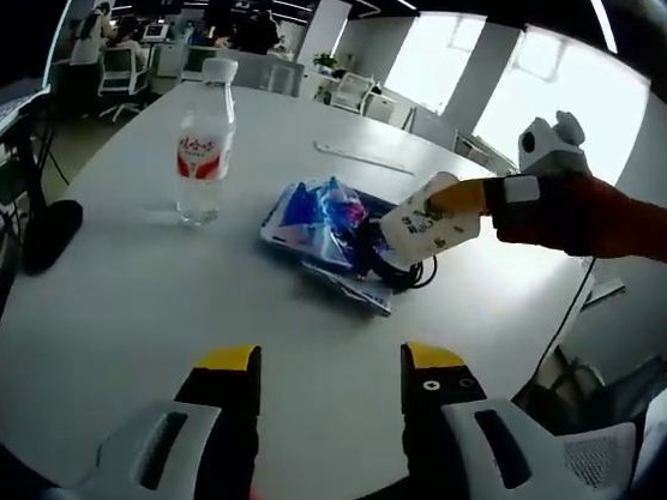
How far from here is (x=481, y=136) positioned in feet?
8.09

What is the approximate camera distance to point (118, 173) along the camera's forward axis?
251 millimetres

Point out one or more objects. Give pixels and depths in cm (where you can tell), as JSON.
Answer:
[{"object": "black cable", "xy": [402, 272]}, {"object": "red sleeve", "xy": [612, 221]}, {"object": "cup", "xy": [426, 222], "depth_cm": 20.4}]

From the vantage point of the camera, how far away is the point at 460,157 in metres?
1.33

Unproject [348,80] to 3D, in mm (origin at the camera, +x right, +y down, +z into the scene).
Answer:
(205, -2235, 2823)

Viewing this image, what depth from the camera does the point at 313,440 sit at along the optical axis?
14.4 centimetres

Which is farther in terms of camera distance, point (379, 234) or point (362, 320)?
point (379, 234)

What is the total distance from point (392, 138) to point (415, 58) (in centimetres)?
383.2

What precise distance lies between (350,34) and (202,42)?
5.18 meters

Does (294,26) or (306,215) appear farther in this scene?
(294,26)

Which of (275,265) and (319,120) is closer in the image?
(275,265)

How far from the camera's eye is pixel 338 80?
9.422ft

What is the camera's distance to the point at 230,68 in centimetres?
15.8

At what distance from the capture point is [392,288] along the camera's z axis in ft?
0.93

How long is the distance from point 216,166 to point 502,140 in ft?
10.16

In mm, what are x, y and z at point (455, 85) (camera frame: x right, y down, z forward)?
(1688, -2226, 2645)

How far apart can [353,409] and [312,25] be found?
6.35 meters

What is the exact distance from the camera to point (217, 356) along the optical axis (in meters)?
0.09
